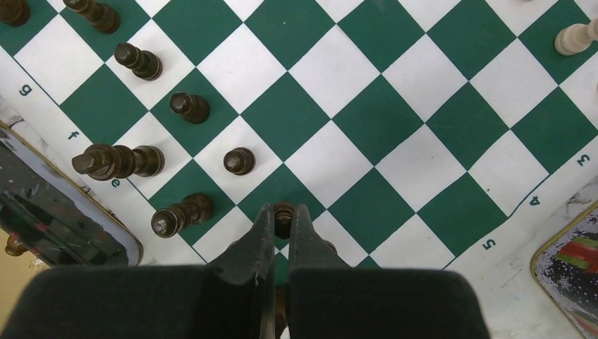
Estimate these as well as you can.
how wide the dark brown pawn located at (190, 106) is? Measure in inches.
about 0.5 in
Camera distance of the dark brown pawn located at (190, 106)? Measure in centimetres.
about 15.3 cm
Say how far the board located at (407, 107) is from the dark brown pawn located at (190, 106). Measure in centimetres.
about 11.9 cm
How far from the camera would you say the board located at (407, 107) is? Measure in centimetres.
about 17.5 cm
